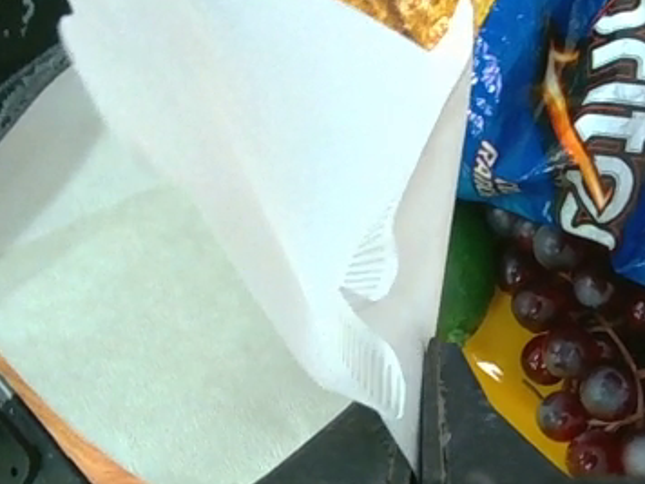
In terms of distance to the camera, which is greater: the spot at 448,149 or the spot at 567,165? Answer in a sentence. I think the spot at 567,165.
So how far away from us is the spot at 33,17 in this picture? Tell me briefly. Looks like 11.5 cm.
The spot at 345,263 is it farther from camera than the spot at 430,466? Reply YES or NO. YES
